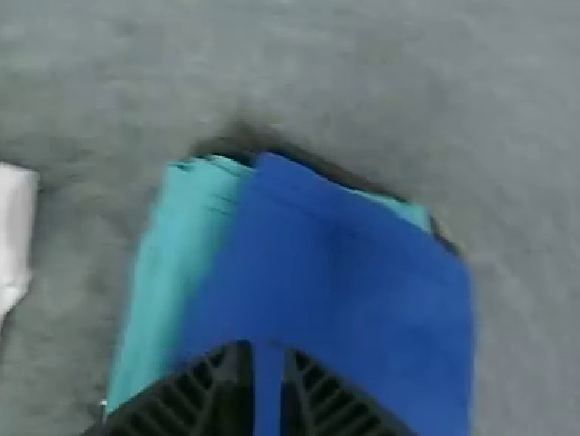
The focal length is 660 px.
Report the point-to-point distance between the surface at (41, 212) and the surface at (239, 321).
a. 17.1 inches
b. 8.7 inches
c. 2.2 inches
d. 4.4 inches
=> d
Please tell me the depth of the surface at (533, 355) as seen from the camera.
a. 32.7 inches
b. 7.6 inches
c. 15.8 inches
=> c
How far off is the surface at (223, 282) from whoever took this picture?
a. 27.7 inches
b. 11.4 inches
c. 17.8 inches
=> b
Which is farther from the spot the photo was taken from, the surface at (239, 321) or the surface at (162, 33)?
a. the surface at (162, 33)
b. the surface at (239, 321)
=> a
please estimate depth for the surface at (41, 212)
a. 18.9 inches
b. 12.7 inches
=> b
